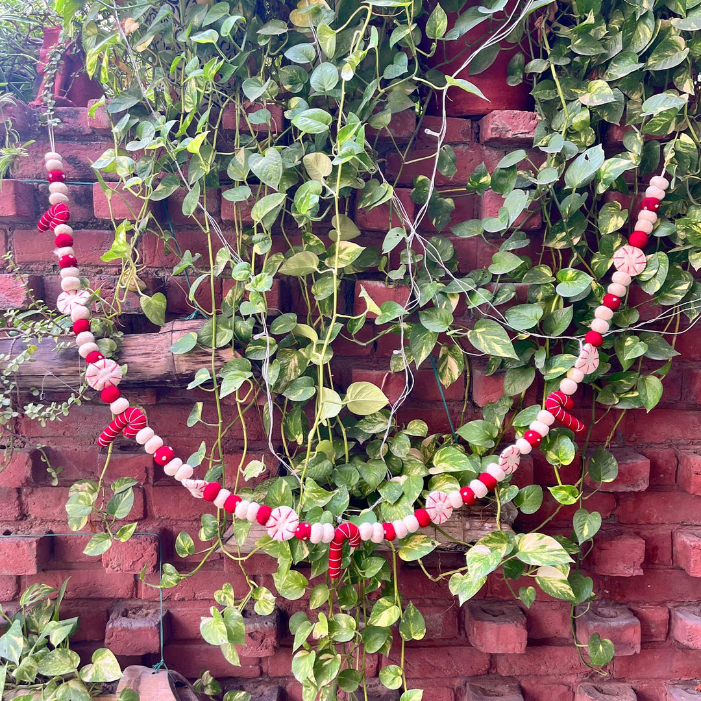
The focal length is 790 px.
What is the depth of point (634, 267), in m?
1.274
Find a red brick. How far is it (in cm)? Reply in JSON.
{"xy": [87, 583], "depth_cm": 144.0}
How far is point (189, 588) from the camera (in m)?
1.438
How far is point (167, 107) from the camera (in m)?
1.320
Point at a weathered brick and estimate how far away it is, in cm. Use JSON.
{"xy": [611, 627], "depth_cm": 139.2}
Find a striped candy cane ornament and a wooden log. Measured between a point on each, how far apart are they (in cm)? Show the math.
Striped candy cane ornament: at (339, 546), depth: about 123.4 cm
Wooden log: at (446, 538), depth: about 129.8 cm
Offset across the image: about 17.7 cm
Depth offset = 129.8 - 123.4 = 6.4 cm
Straight-line distance = sqrt(offset across the image^2 + depth offset^2) = sqrt(17.7^2 + 6.4^2) = 18.8 cm
